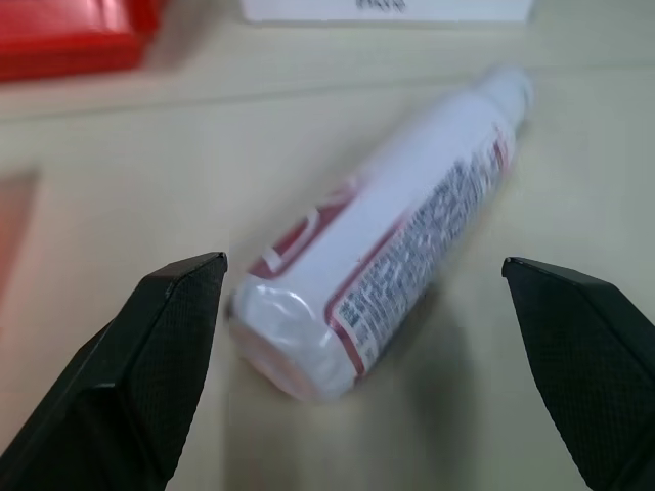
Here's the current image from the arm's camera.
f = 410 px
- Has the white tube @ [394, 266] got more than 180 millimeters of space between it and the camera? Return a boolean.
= False
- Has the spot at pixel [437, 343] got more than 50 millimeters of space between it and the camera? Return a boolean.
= True
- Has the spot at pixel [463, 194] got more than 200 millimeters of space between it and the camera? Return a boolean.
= False
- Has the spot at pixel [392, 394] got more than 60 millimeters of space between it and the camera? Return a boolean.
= True
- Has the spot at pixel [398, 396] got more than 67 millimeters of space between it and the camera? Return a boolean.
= True
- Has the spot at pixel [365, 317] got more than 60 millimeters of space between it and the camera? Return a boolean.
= True
